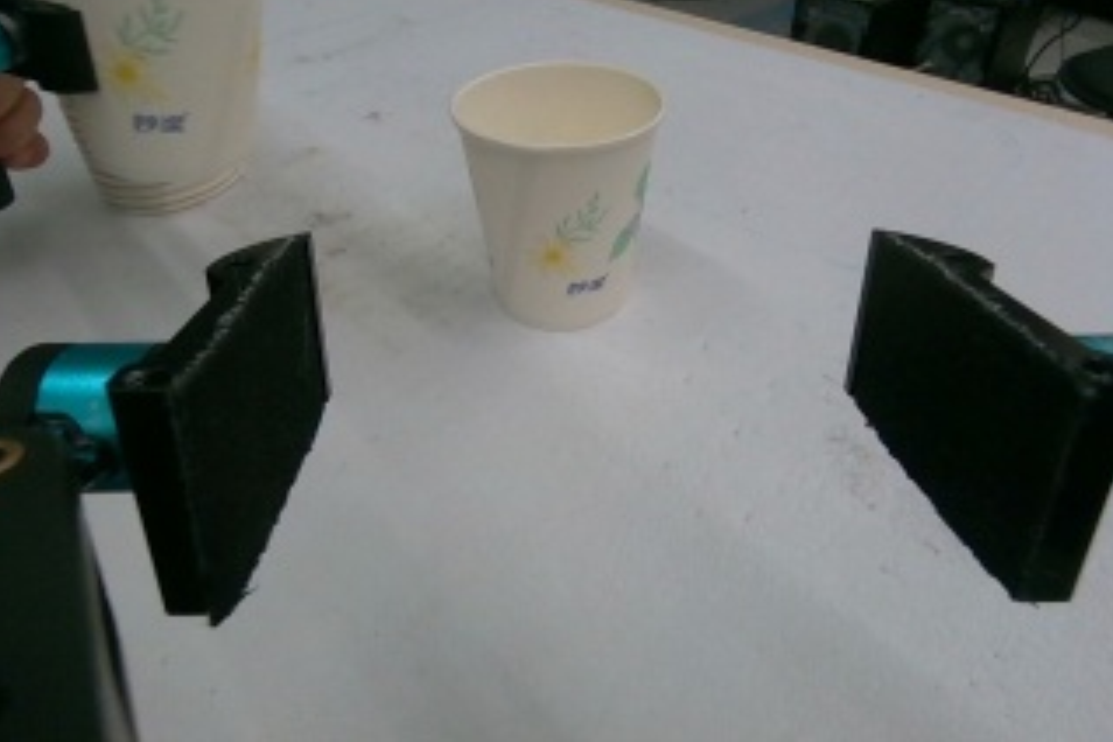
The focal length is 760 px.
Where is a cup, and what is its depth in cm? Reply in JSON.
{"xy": [558, 120], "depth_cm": 28.9}
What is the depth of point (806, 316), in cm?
28.9
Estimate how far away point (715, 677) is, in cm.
18.4
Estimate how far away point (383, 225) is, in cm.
35.3
